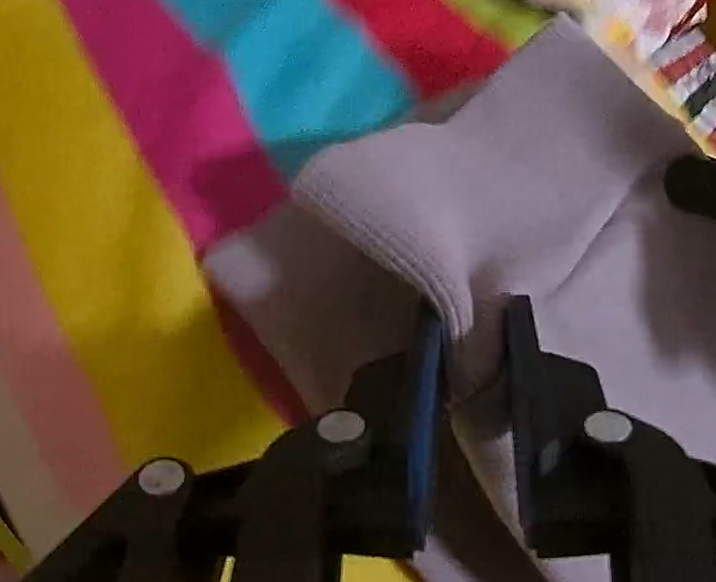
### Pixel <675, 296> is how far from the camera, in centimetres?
16.8 centimetres.

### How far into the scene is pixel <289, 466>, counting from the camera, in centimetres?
7.9 centimetres.

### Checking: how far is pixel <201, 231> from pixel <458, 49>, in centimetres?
14.3 centimetres.

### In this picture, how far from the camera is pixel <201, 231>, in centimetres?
16.4 centimetres.

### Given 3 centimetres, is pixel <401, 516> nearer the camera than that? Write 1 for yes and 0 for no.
0

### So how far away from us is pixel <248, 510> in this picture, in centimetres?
7.1 centimetres.

